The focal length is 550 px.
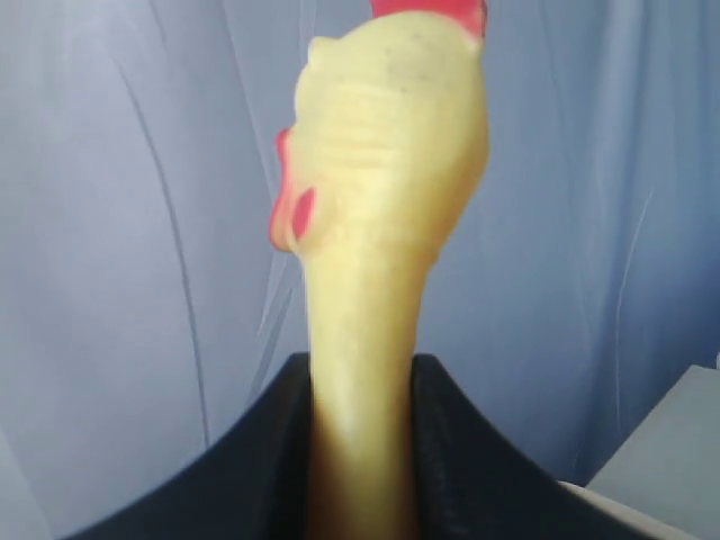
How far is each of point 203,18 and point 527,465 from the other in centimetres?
44.7

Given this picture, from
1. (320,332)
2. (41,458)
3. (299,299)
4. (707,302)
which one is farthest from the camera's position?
(707,302)

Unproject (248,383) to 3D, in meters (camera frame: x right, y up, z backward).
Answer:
(-0.103, -0.129, -0.517)

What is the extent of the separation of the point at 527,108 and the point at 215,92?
422 mm

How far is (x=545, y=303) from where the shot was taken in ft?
2.639

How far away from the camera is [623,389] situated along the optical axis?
100.3 centimetres

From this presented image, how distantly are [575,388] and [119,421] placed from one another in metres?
0.705

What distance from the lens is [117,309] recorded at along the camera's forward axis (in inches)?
17.04

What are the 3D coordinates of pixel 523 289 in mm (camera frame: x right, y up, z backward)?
(229, -62, -768)

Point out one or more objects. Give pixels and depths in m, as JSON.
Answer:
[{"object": "yellow rubber chicken", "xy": [377, 214], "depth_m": 0.103}]

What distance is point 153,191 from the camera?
43.7 centimetres

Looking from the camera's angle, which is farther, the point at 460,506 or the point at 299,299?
the point at 299,299

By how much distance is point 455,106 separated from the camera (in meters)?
0.103

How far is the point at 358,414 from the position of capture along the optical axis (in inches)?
4.00

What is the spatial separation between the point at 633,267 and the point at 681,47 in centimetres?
37.5

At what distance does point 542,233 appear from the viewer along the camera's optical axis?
0.774 meters

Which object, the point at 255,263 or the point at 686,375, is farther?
the point at 686,375

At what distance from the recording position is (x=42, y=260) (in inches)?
15.55
